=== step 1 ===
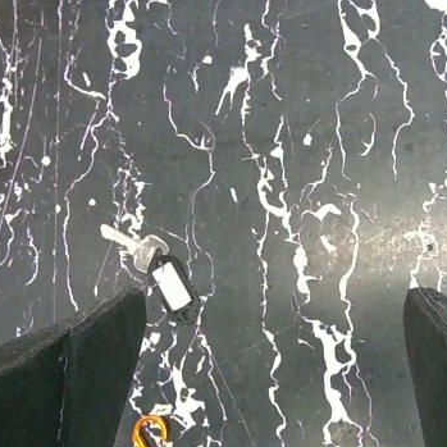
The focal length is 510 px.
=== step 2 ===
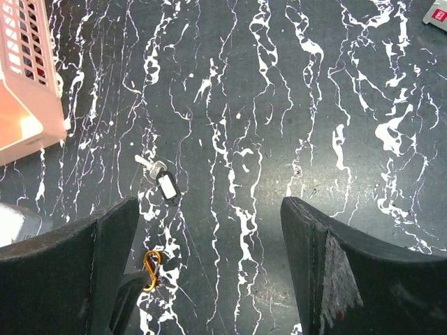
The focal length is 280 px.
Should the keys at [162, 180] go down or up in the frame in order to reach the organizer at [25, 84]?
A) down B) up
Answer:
B
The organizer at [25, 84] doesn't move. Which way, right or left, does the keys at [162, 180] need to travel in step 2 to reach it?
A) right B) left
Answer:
B
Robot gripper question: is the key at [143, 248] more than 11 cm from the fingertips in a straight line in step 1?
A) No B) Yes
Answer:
B
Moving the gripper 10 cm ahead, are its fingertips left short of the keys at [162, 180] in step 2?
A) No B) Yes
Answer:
B
